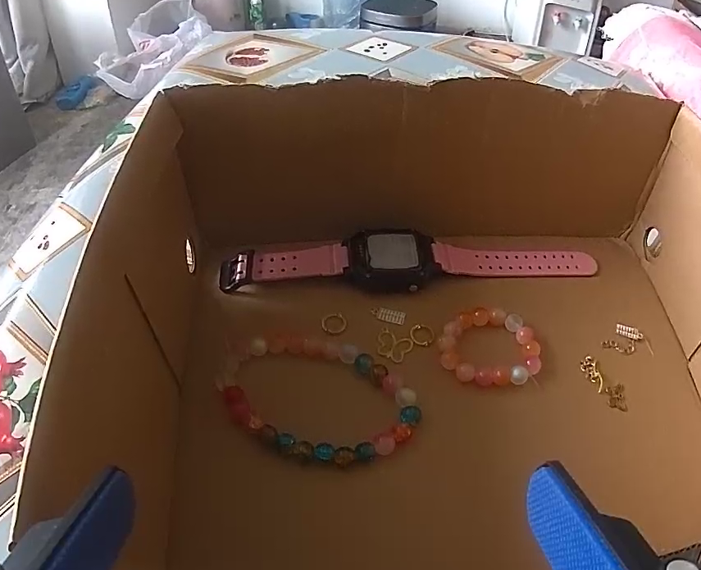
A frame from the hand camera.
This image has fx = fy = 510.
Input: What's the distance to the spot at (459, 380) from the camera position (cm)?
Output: 24.5 centimetres
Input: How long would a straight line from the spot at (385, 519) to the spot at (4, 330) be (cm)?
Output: 26.0 centimetres
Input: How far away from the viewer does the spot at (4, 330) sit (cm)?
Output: 27.0 centimetres
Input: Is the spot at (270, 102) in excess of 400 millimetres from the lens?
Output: no
